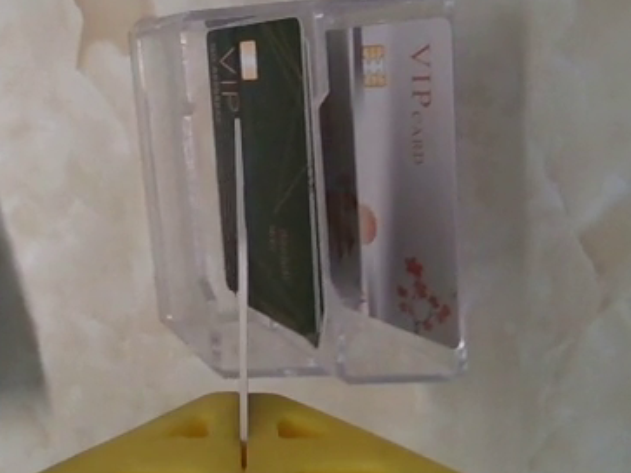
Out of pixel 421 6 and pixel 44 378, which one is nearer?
pixel 421 6

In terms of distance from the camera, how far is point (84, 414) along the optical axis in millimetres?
242

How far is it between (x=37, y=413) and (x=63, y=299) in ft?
0.142

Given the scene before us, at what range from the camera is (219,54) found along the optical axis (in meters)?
0.201

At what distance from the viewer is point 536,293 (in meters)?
0.261

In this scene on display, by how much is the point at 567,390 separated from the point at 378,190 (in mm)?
129

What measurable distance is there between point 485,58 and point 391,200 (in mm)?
76

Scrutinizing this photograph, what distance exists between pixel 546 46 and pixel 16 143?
0.598 feet

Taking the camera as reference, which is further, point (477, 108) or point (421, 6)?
point (477, 108)

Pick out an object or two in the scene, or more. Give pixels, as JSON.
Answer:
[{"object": "edge-on credit card", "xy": [240, 253]}]

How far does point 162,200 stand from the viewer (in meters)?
0.228

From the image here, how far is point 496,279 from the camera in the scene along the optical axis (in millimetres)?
257

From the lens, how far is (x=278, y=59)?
0.180m

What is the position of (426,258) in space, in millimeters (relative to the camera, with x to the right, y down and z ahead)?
(29, 5, 188)

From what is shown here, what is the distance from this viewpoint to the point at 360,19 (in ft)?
0.607

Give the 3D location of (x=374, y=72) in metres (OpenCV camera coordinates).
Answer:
(0.016, -0.045, 0.187)

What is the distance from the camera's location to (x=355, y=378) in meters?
0.192

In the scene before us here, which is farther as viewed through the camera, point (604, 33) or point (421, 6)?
point (604, 33)
